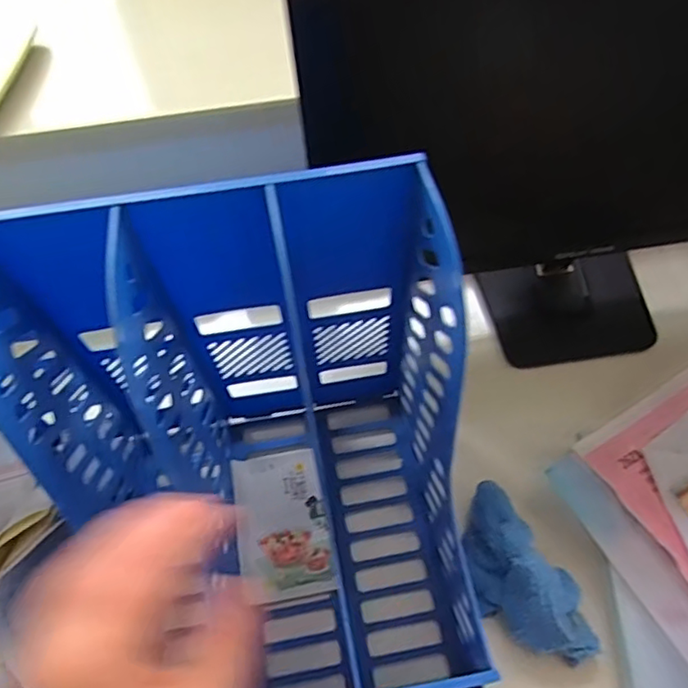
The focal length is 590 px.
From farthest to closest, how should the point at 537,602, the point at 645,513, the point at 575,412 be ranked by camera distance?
the point at 575,412
the point at 645,513
the point at 537,602

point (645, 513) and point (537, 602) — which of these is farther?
point (645, 513)

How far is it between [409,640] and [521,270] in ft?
1.296

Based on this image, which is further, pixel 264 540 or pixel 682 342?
pixel 682 342

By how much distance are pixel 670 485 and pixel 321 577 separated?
0.999 ft

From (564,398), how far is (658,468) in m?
0.136

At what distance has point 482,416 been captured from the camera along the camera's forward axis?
23.11 inches

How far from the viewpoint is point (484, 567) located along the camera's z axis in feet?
1.575

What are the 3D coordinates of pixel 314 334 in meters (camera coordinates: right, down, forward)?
(-0.024, -0.007, 0.472)

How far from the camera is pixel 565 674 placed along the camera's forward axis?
0.478 m

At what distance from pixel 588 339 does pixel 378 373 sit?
260mm

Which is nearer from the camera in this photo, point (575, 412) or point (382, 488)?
point (382, 488)

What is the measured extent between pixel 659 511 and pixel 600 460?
60 millimetres

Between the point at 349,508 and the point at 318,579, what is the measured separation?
0.219ft

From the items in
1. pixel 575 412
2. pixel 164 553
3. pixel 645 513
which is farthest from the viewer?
pixel 575 412

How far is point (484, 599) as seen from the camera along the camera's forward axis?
47.5 cm

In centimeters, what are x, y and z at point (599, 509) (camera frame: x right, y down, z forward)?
(21.0, 13.7, 49.0)

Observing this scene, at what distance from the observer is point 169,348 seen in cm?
40.4

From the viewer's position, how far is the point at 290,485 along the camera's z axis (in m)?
0.541

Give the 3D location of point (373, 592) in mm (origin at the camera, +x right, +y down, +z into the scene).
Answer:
(25, 210, 503)

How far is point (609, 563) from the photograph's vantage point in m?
0.477

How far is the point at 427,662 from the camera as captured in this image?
0.472 m

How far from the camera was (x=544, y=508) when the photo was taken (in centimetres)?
54.7
